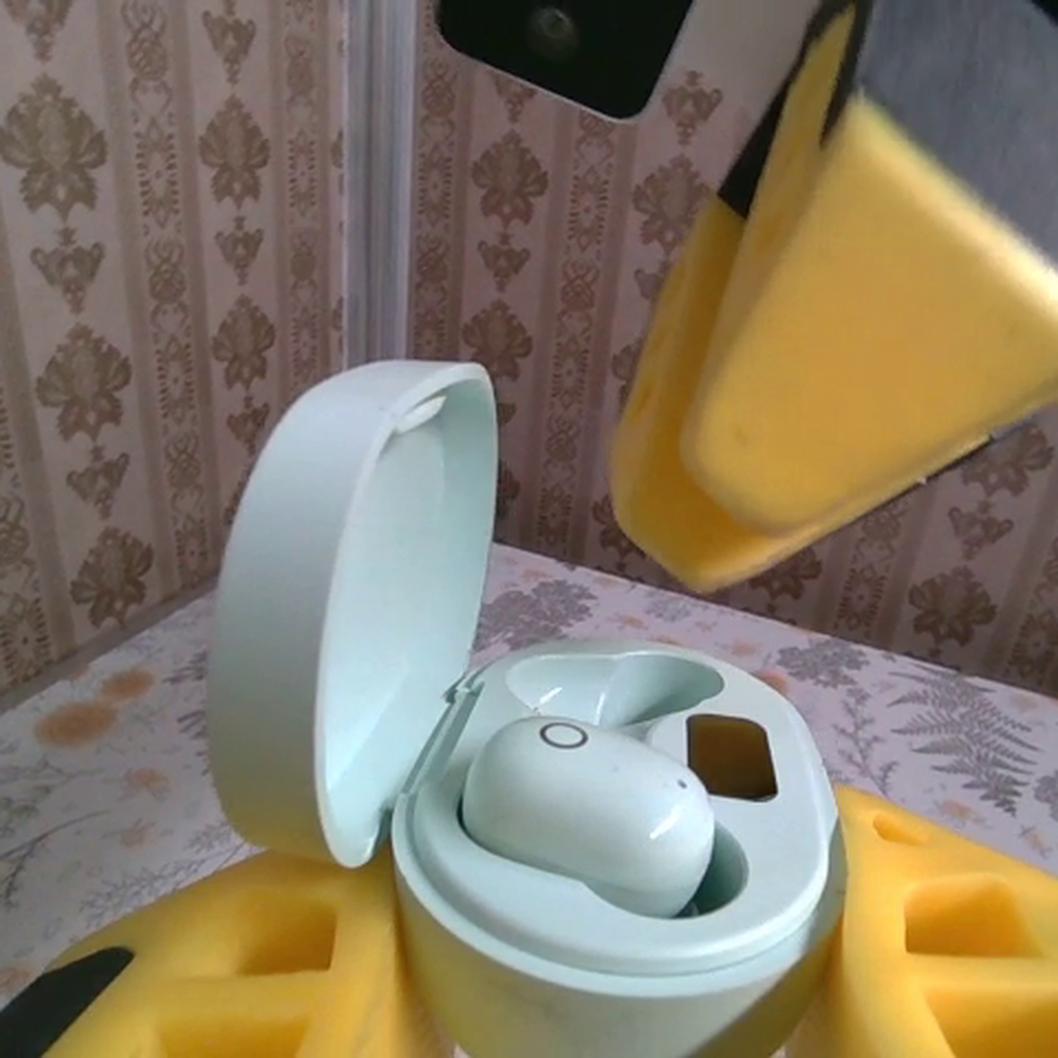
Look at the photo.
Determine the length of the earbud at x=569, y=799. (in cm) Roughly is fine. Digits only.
2
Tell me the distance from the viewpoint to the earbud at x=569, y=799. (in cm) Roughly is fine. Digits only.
7
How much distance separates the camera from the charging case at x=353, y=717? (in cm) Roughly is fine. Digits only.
8
